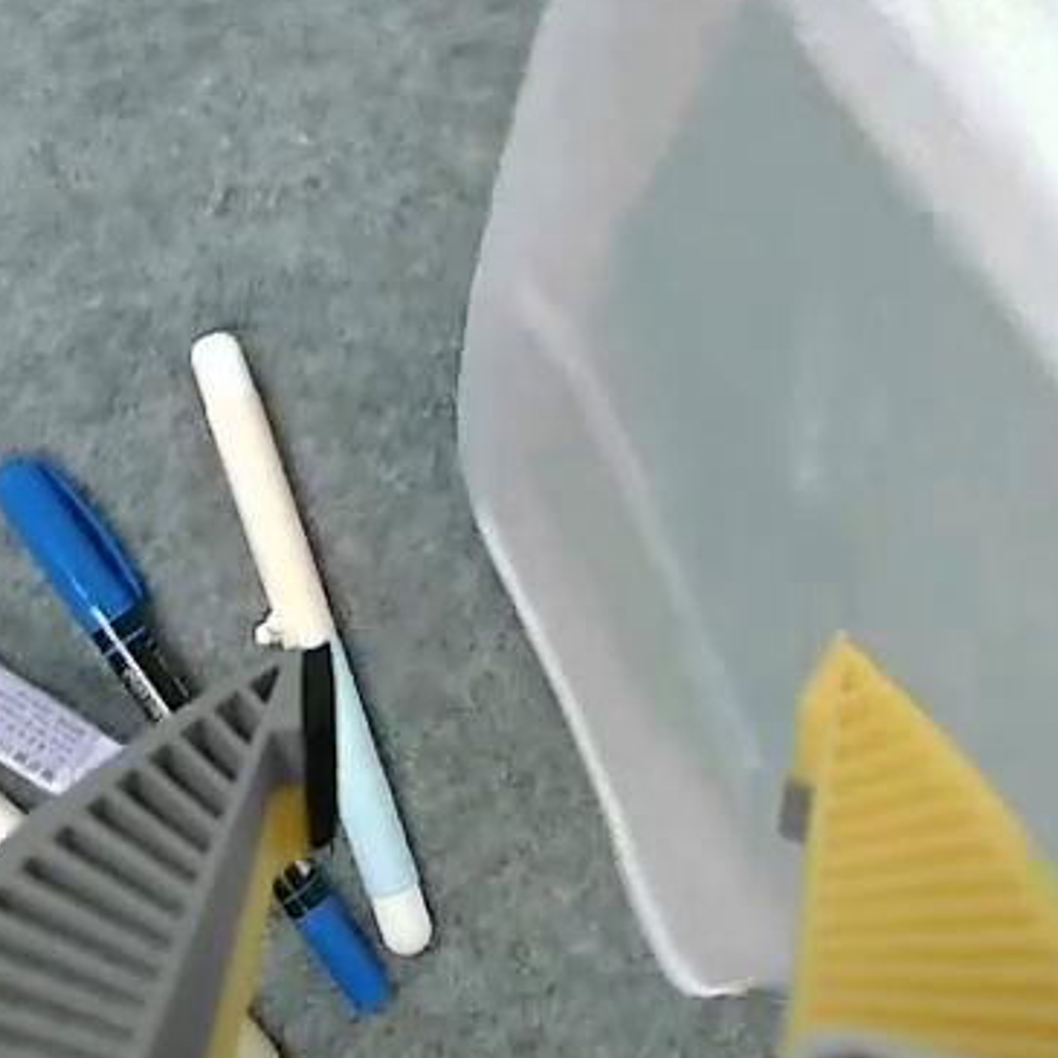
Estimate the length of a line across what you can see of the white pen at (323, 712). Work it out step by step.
Real size ~ 14.0 cm
Edges: (200, 341), (404, 954)
Size in the image = sqrt((404 - 200)**2 + (954 - 341)**2) = 646 px
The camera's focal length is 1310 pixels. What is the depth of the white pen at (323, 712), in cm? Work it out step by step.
Depth = focal length * real size / size in the image = 1310 * 14.0 / 646 = 28.4 cm
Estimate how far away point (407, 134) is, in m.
0.311
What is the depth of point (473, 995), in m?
0.293
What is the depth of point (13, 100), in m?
0.291
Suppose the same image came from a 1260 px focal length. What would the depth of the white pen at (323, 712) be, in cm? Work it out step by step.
Depth = focal length * real size / size in the image = 1260 * 14.0 / 646 = 27.3 cm
